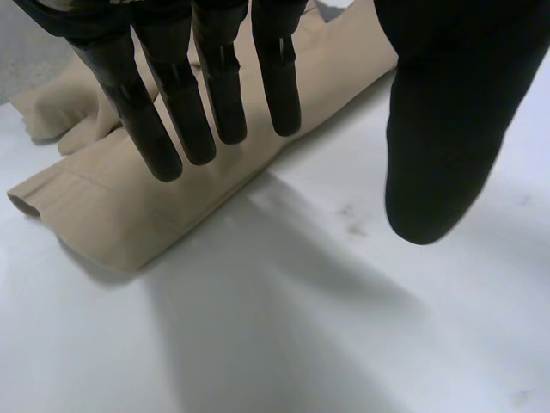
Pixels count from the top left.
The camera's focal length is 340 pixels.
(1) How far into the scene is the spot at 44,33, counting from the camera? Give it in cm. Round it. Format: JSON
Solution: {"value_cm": 58}
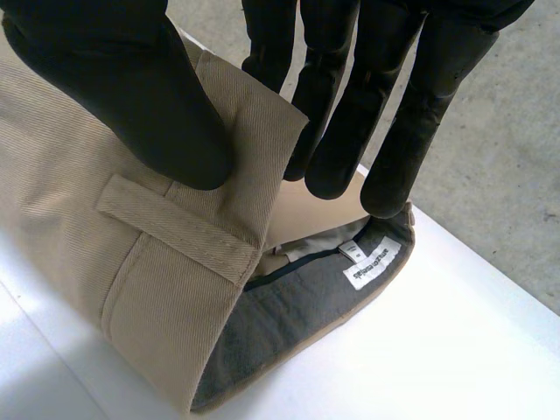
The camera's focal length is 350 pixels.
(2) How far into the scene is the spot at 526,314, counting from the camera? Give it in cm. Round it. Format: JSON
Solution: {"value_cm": 46}
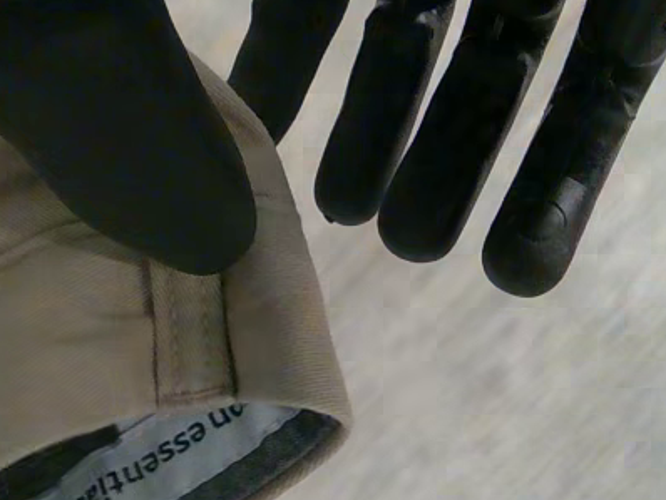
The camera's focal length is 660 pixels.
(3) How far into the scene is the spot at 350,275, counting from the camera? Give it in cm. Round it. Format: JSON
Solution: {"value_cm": 74}
